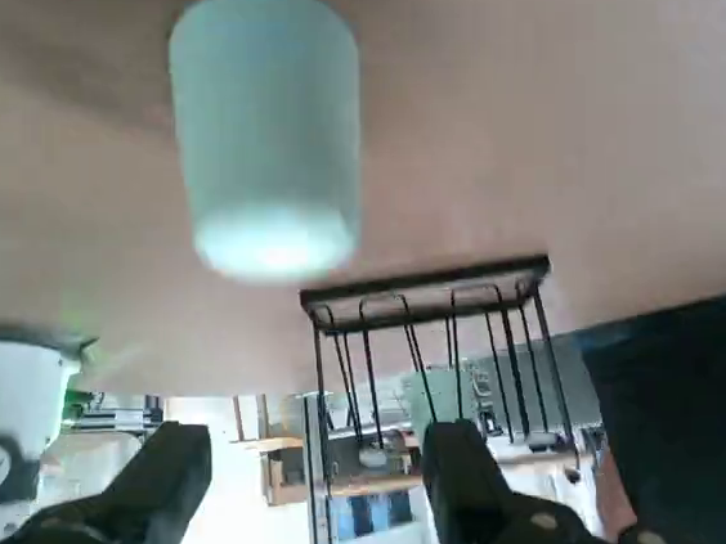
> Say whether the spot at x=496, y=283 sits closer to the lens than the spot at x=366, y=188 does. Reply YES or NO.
NO
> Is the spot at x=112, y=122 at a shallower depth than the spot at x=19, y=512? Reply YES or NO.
YES
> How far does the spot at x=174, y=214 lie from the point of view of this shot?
Roughly 11.8 in
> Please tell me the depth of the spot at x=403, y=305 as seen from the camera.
Roughly 20.3 in
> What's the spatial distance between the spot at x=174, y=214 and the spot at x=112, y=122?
Roughly 3.4 in
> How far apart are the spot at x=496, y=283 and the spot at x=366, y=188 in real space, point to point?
Roughly 8.2 in
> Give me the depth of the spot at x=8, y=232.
Roughly 11.6 in
